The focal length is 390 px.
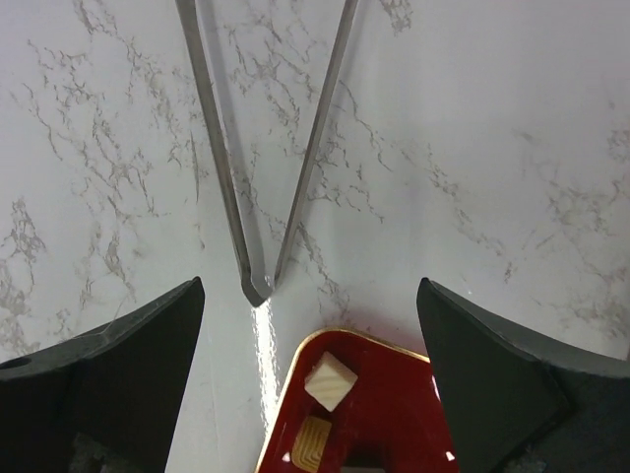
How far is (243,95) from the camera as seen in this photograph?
0.878 ft

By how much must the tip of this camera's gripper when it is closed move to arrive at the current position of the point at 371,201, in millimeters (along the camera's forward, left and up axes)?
(105, -40, 44)

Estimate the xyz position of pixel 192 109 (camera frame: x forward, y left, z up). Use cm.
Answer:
(27.4, 8.6, 9.1)

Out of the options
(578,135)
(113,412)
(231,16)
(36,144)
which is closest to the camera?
(113,412)

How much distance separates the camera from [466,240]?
0.244 meters

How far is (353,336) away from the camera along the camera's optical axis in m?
0.240

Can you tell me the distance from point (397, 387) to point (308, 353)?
63 mm

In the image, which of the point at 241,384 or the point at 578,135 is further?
the point at 241,384

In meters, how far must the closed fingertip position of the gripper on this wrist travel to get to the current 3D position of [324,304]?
0.114

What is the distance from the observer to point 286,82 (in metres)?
0.262

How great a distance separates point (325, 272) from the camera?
0.852 feet

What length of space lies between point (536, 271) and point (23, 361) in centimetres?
25.4

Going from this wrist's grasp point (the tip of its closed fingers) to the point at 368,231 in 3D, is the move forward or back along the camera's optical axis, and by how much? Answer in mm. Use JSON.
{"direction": "forward", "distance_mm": 105}

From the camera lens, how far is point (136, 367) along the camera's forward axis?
0.095m

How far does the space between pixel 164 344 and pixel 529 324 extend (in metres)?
0.219

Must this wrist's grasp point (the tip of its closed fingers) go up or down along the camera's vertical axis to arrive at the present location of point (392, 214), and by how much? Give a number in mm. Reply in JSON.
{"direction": "up", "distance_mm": 36}

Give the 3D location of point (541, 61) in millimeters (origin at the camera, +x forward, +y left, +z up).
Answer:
(234, -141, 108)

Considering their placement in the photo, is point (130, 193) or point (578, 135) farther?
point (130, 193)

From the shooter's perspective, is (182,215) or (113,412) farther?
(182,215)

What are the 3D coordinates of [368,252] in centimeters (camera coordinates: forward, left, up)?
(25.4, -3.7, -1.0)

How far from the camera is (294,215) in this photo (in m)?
0.261

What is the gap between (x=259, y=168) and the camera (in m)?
0.266

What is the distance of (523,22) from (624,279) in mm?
168

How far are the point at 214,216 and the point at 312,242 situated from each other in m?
0.073

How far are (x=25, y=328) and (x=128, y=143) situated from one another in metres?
0.170

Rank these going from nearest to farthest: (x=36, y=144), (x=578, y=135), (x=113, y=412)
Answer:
(x=113, y=412) < (x=578, y=135) < (x=36, y=144)

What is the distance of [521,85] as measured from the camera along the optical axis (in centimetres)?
23.6
